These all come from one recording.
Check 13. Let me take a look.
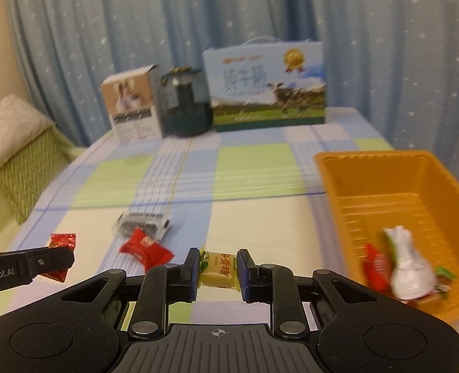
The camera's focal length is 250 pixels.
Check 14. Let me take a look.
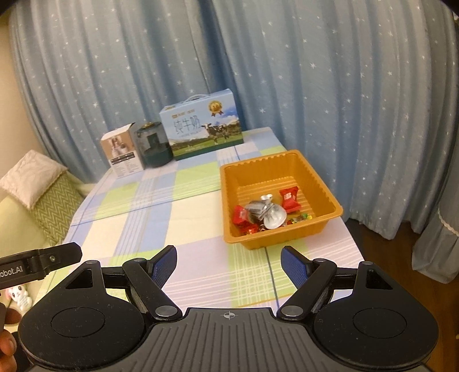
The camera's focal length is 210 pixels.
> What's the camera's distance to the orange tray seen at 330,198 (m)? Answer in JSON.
{"value_m": 0.374}
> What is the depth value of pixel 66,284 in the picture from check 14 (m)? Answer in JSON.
{"value_m": 0.060}
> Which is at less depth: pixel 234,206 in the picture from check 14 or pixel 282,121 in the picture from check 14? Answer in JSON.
{"value": "pixel 234,206 in the picture from check 14"}
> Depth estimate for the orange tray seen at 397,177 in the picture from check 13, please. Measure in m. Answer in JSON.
{"value_m": 0.332}
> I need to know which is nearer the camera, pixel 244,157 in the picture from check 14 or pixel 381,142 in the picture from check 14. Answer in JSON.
{"value": "pixel 244,157 in the picture from check 14"}
